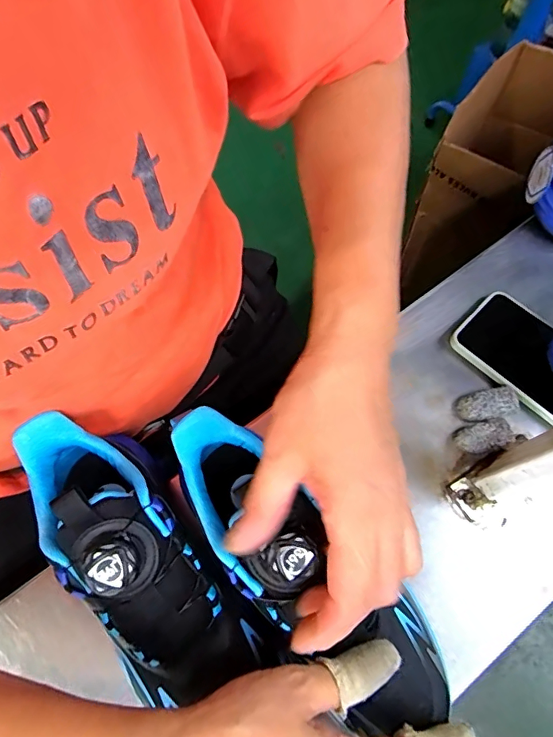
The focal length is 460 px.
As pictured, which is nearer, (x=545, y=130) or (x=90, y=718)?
(x=90, y=718)

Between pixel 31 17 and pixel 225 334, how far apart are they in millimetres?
283

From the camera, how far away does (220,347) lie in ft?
1.334

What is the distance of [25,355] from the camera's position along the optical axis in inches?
7.66

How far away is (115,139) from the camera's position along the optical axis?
17.1cm

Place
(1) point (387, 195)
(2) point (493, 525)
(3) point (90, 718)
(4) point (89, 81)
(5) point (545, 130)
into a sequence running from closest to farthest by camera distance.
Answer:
(4) point (89, 81), (3) point (90, 718), (1) point (387, 195), (2) point (493, 525), (5) point (545, 130)

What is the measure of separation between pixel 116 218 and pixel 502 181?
0.790m

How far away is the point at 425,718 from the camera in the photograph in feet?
0.839

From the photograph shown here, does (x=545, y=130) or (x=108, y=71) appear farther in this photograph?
(x=545, y=130)

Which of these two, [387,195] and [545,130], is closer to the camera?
[387,195]

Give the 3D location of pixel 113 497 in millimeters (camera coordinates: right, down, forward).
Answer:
(-88, 69, 245)

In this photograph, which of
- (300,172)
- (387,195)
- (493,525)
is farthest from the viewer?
(493,525)

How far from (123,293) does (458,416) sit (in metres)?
0.290

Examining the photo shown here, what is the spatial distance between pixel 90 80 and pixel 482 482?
335 millimetres

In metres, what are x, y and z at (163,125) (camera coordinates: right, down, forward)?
(-0.046, -0.098, 0.183)

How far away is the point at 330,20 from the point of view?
0.209 meters

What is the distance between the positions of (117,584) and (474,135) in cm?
125.1

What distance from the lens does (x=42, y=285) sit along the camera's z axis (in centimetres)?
17.3

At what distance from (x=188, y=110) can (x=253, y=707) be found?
26.0cm

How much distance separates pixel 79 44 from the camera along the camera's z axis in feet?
0.480

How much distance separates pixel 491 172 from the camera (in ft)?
2.597

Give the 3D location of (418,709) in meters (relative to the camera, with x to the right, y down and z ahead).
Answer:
(0.080, 0.192, 0.256)

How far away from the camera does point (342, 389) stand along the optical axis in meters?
0.202
